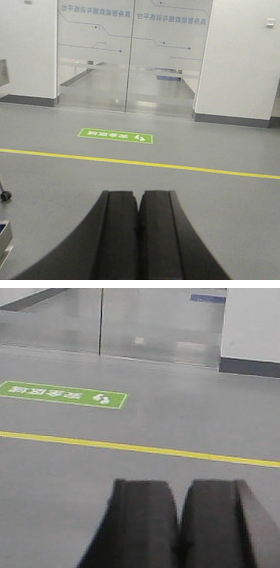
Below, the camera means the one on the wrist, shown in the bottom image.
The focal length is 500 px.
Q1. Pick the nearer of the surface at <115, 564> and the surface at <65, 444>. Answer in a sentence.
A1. I'd say the surface at <115, 564>.

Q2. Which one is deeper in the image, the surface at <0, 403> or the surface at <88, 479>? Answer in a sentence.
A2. The more distant is the surface at <0, 403>.

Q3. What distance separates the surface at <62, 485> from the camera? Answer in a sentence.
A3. I'd say 2.03 m.

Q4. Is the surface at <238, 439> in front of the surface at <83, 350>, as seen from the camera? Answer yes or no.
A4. Yes.

